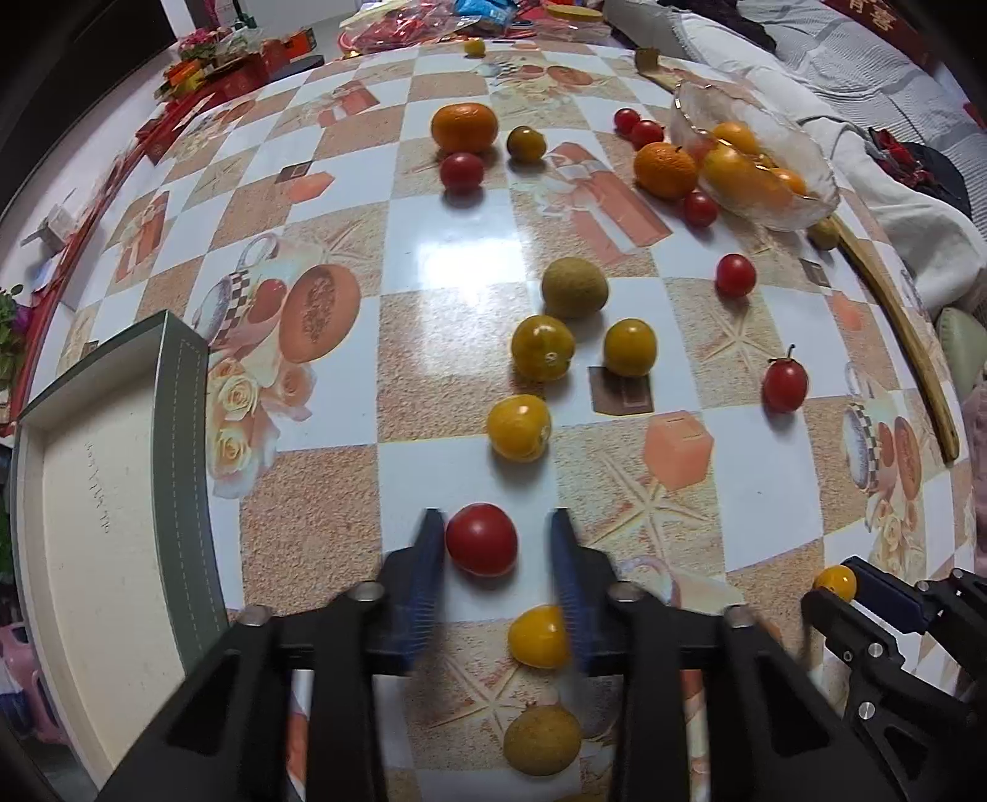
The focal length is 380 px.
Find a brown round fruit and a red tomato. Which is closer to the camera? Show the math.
Brown round fruit: pixel (543, 739), depth ≈ 8.7 cm
Red tomato: pixel (481, 538), depth ≈ 11.0 cm
Comparison: 8.7 < 11.0
Closer to the camera: brown round fruit
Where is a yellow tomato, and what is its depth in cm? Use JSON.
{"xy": [536, 638], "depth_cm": 10.2}
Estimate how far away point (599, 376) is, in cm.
14.4
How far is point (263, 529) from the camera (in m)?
0.13
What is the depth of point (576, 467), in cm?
13.4
